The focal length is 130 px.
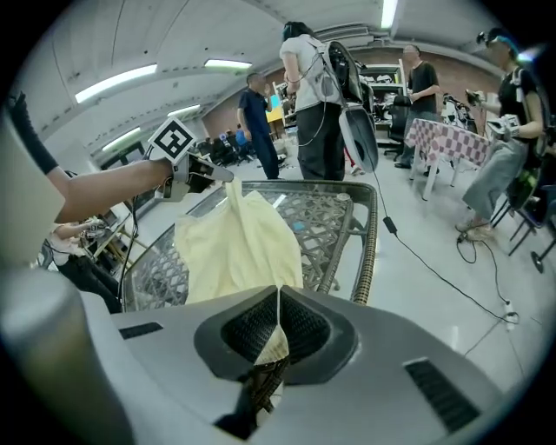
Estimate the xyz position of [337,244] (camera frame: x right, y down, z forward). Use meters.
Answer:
(0.103, 0.039, 0.217)

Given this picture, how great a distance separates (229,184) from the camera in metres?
0.30

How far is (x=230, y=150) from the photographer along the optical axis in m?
4.23

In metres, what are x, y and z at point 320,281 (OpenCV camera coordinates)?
(0.061, 0.086, 0.179)

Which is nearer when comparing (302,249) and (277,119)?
(302,249)

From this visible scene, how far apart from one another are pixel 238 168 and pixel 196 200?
1.67 m

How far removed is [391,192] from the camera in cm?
122.8

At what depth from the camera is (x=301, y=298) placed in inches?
3.37

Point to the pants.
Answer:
[235,244]

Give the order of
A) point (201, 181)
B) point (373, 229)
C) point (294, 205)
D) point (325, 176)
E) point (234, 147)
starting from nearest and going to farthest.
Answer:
point (373, 229) → point (201, 181) → point (294, 205) → point (325, 176) → point (234, 147)

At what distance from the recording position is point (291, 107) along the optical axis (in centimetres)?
295.6

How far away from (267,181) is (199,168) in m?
0.28

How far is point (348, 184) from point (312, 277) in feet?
0.88

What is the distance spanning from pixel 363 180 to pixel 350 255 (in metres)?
1.80

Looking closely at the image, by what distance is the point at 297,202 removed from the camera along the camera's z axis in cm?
34.5

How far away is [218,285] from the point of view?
0.19 m

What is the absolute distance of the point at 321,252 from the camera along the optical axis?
0.22 m

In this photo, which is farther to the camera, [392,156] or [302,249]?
[392,156]
